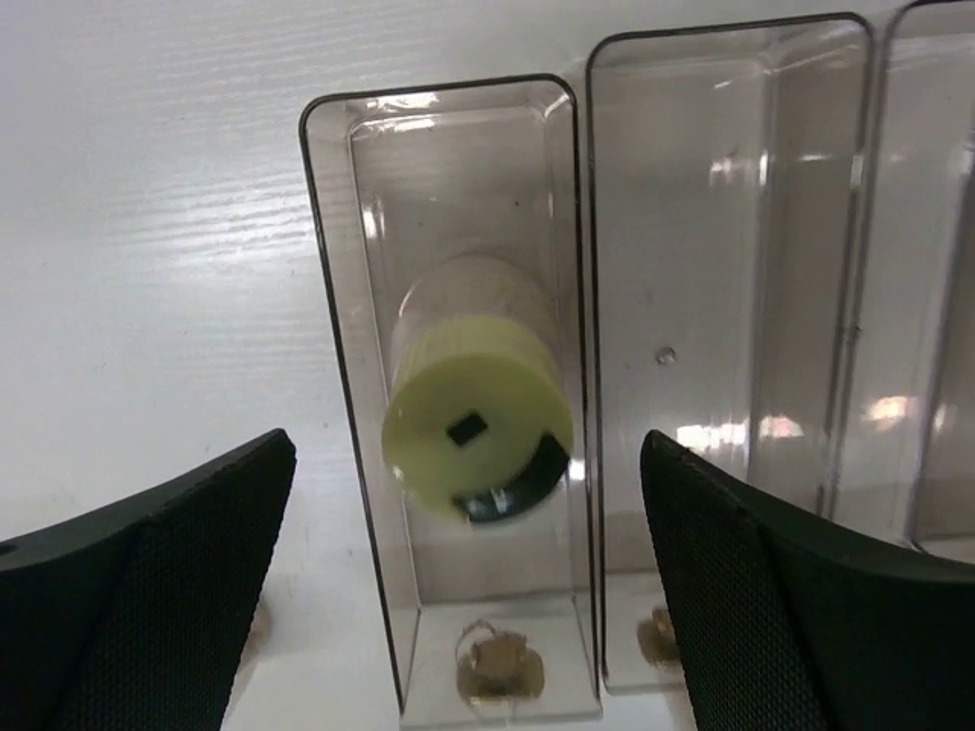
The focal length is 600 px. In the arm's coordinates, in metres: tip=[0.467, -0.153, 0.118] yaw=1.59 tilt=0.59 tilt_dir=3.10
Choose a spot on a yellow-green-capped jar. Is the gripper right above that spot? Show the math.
Yellow-green-capped jar: pixel (476, 419)
Where the gripper would land: (463, 437)
Error right in the image ≈ 0.003 m
Error up in the image ≈ 0.008 m
Image right, in the arm's axes = (cos(yaw), sin(yaw)) = (cos(1.59), sin(1.59)) = (-0.019, 1.000)
Image up, in the arm's axes = (-sin(yaw), cos(yaw)) = (-1.000, -0.019)
Move = error right · image right + error up · image up = 0.003 · (-0.019, 1.000) + 0.008 · (-1.000, -0.019) = (-0.008, 0.003) m
Target = tip + move = (0.467, -0.153) + (-0.008, 0.003) = (0.459, -0.150) m
Distance to move = √((-0.008)² + 0.003²) = 0.009 m
Lined up (within 0.02 m)? 0.009 < 0.02, so yes
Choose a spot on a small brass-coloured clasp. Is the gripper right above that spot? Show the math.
Small brass-coloured clasp: pixel (495, 670)
Where the gripper would land: (463, 437)
Error right in the image ≈ 0.013 m
Error up in the image ≈ -0.139 m
Image right, in the arm's axes = (cos(yaw), sin(yaw)) = (cos(1.59), sin(1.59)) = (-0.019, 1.000)
Image up, in the arm's axes = (-sin(yaw), cos(yaw)) = (-1.000, -0.019)
Move = error right · image right + error up · image up = 0.013 · (-0.019, 1.000) + (-0.139) · (-1.000, -0.019) = (0.139, 0.016) m
Target = tip + move = (0.467, -0.153) + (0.139, 0.016) = (0.606, -0.137) m
Distance to move = √(0.139² + 0.016²) = 0.140 m
Lined up (within 0.02 m)? 0.140 ≥ 0.02, so no
